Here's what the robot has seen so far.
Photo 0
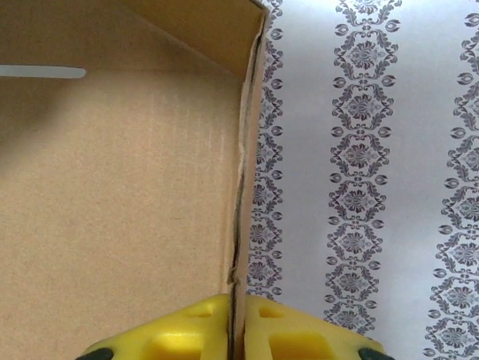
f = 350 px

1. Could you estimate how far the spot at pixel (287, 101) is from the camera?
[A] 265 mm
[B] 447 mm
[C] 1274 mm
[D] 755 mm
[B]
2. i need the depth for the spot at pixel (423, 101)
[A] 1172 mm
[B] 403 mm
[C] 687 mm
[B]
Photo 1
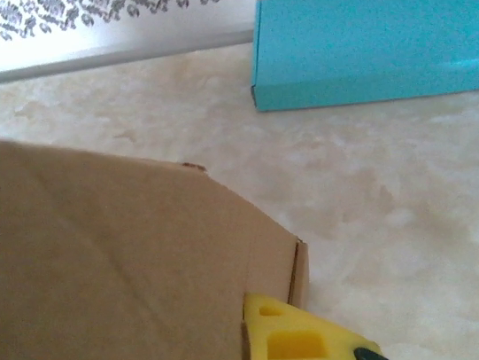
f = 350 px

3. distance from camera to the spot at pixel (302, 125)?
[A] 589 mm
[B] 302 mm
[B]
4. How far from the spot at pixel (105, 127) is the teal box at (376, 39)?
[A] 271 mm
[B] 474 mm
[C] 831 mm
[A]
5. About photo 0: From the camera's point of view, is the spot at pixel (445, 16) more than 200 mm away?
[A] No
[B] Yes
[B]
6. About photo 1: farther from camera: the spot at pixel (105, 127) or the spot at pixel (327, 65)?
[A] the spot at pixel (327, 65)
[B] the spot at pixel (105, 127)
[B]
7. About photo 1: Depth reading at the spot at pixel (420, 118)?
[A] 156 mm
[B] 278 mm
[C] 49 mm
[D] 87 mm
[B]
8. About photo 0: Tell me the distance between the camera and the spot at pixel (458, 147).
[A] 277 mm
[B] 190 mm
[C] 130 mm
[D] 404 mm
[D]
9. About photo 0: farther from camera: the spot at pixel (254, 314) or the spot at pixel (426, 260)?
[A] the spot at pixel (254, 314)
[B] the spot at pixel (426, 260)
[B]
